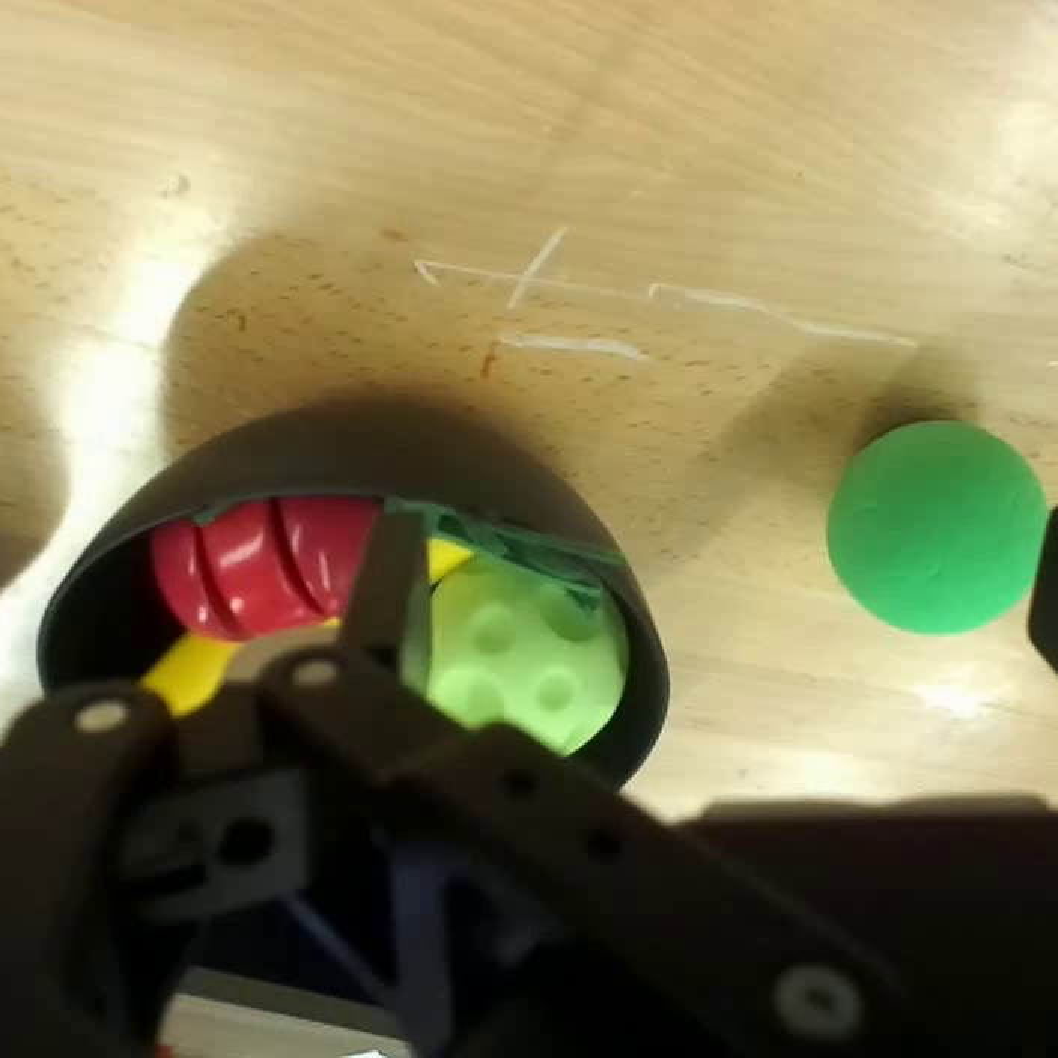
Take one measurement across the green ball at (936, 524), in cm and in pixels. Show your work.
True size ≈ 5.9 cm
Endpoints: (916, 632), (955, 422)
Size in the image = √((955 − 916)² + (632 − 422)²) = 214 px
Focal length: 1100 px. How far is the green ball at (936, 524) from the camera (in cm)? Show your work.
Depth = focal length × true size ÷ size in the image = 1100 × 5.9 ÷ 214 = 30.3 cm
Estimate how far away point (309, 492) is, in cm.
25.5
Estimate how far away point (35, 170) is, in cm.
27.0
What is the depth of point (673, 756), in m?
0.420
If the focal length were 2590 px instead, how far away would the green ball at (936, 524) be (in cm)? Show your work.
Depth = focal length × true size ÷ size in the image = 2590 × 5.9 ÷ 214 = 71.4 cm
